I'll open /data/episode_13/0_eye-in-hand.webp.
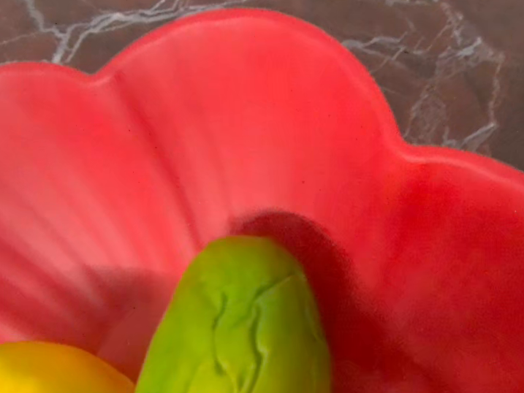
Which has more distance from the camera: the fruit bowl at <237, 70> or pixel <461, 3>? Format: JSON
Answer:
{"estimate": "pixel <461, 3>"}
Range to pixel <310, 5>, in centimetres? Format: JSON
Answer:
{"estimate_cm": 19.2}
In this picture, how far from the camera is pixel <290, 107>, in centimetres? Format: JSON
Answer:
{"estimate_cm": 13.2}
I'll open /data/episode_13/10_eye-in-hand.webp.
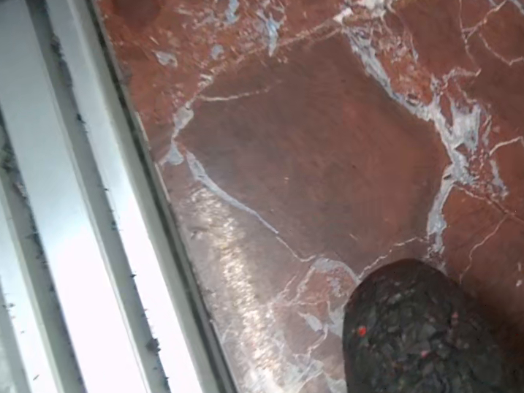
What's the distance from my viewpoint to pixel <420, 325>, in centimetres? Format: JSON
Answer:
{"estimate_cm": 11.5}
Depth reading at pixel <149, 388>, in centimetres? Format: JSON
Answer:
{"estimate_cm": 18.3}
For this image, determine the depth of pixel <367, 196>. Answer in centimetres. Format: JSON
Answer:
{"estimate_cm": 17.2}
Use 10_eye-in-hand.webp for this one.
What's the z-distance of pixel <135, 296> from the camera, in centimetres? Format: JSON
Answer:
{"estimate_cm": 19.3}
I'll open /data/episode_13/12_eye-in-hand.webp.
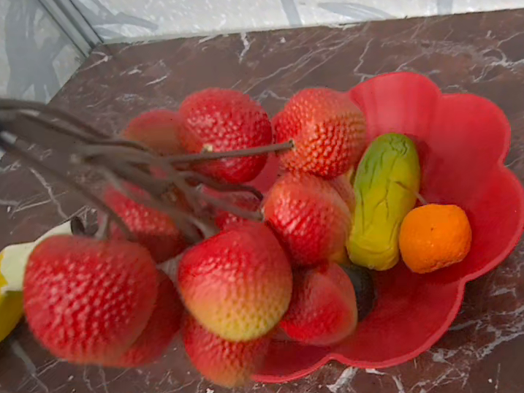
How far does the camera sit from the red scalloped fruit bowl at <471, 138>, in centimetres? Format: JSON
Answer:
{"estimate_cm": 34.8}
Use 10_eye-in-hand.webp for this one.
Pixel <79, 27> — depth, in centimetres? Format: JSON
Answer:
{"estimate_cm": 22.5}
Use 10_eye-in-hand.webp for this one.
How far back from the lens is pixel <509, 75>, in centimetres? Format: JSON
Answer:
{"estimate_cm": 16.5}
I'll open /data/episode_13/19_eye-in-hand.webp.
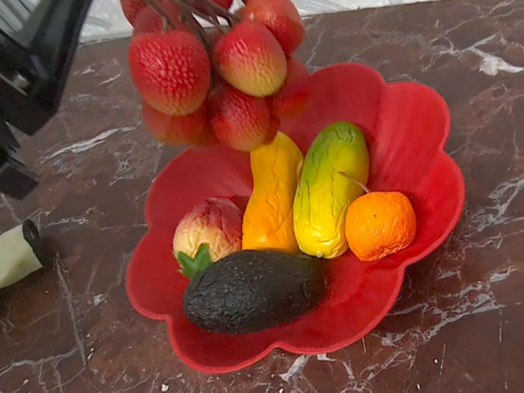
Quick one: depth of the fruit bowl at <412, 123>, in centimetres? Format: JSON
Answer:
{"estimate_cm": 37.3}
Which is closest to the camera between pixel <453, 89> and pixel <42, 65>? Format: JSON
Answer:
{"estimate": "pixel <42, 65>"}
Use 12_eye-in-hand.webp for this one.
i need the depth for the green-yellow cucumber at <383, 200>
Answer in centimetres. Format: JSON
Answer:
{"estimate_cm": 33.7}
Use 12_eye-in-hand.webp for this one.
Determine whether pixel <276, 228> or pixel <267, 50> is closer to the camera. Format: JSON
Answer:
{"estimate": "pixel <276, 228>"}
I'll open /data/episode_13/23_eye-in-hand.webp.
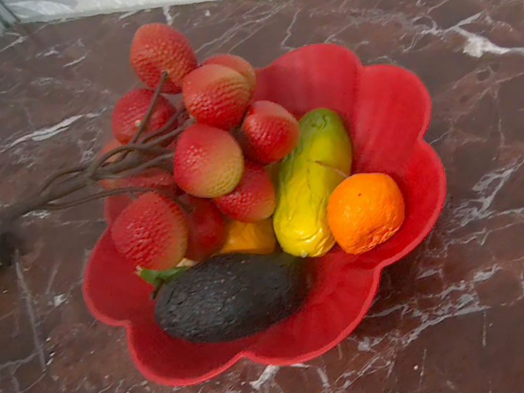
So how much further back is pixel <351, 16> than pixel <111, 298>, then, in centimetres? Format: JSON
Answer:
{"estimate_cm": 14.2}
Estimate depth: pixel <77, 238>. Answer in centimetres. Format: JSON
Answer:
{"estimate_cm": 48.7}
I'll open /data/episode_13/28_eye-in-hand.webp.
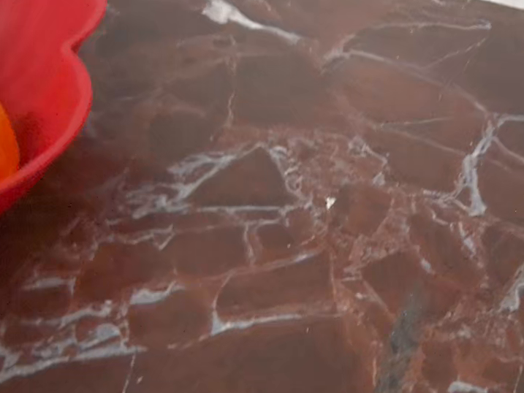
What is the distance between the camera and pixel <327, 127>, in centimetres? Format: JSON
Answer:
{"estimate_cm": 26.4}
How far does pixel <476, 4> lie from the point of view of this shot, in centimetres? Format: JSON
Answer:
{"estimate_cm": 36.9}
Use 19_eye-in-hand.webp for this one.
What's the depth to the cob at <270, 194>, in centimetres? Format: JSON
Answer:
{"estimate_cm": 38.4}
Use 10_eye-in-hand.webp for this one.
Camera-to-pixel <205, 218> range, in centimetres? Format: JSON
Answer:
{"estimate_cm": 19.1}
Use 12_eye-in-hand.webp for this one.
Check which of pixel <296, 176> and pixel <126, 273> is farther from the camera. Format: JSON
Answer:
{"estimate": "pixel <296, 176>"}
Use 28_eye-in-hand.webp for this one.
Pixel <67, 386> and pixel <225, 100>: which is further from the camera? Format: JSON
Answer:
{"estimate": "pixel <225, 100>"}
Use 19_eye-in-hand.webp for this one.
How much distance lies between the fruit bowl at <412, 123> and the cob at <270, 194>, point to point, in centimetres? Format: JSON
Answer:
{"estimate_cm": 11.9}
